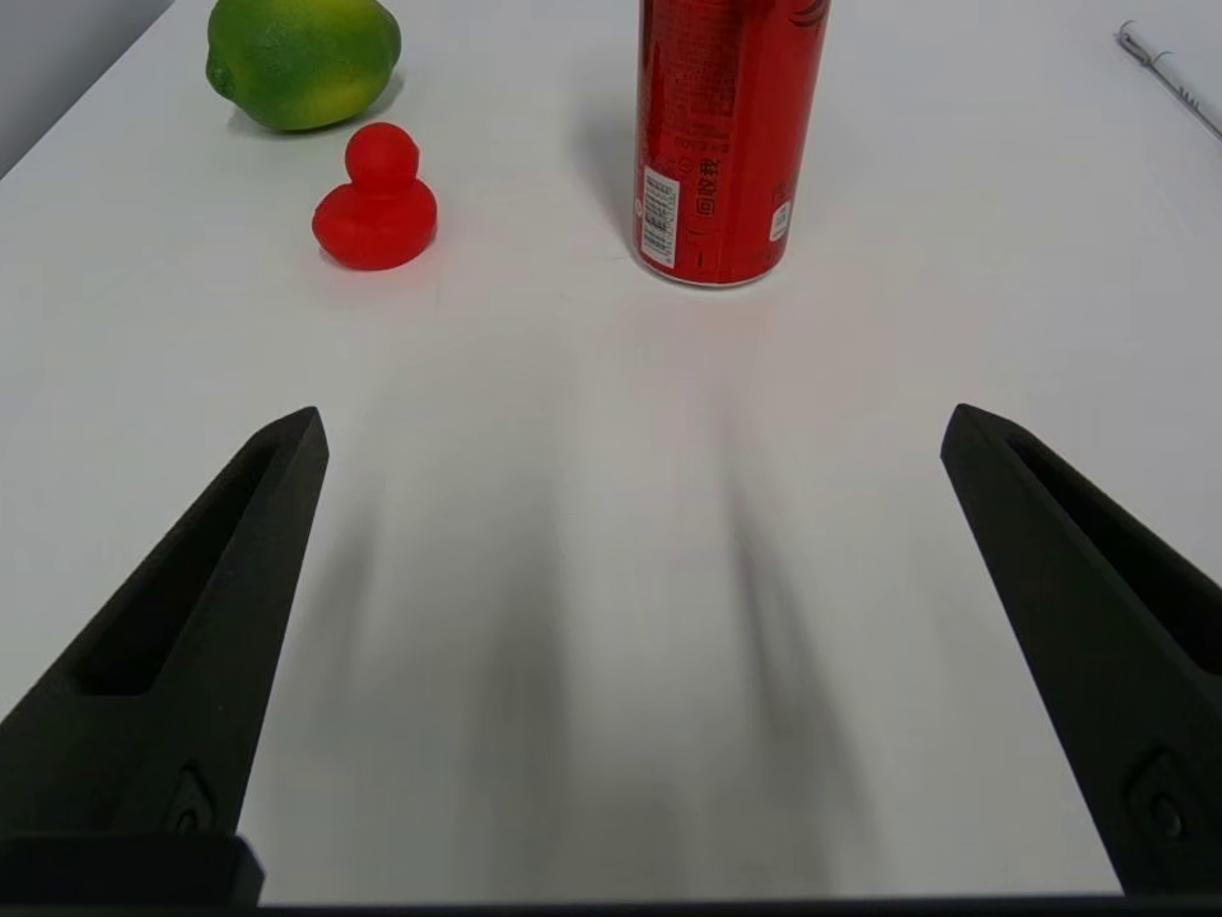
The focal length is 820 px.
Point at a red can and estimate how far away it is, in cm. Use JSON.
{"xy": [727, 49], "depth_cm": 23.6}
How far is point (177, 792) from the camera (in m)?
0.072
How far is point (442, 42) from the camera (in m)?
0.468
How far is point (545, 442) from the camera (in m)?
0.249
